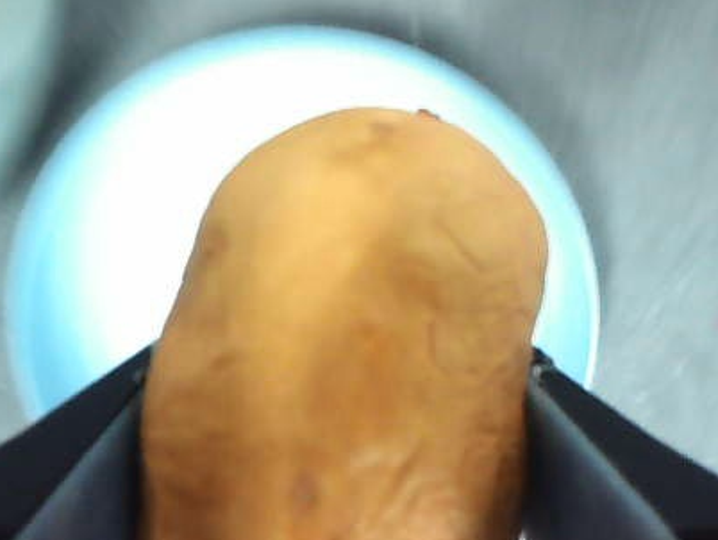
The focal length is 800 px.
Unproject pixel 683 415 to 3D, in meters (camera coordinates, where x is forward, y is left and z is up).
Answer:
(0.317, -0.123, -0.055)

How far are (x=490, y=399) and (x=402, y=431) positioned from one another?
14 millimetres

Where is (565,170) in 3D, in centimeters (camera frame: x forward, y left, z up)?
(29.4, -7.5, 3.6)

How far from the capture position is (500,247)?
0.105 m

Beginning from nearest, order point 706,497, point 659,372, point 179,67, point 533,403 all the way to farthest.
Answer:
point 706,497 < point 533,403 < point 179,67 < point 659,372

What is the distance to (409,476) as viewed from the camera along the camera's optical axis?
95 millimetres

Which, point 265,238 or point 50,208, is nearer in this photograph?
point 265,238

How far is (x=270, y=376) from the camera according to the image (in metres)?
0.095

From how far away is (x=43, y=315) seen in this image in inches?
11.19

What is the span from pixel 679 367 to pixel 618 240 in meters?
0.055

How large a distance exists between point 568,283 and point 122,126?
163 mm

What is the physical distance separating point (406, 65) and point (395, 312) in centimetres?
18.0

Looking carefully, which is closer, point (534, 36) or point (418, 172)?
point (418, 172)

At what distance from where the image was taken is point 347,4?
281 millimetres

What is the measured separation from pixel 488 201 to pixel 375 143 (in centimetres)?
1.7

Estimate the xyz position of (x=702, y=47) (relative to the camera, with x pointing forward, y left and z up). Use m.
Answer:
(0.286, -0.122, 0.079)

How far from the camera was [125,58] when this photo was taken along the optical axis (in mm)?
283

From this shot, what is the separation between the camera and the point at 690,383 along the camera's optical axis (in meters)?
0.314

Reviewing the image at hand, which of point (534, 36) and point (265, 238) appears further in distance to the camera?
point (534, 36)

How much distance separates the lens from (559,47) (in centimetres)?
28.5

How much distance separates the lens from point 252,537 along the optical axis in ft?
0.303

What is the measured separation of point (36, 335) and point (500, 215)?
0.730 feet

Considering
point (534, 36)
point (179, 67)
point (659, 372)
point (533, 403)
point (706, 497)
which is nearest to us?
point (706, 497)
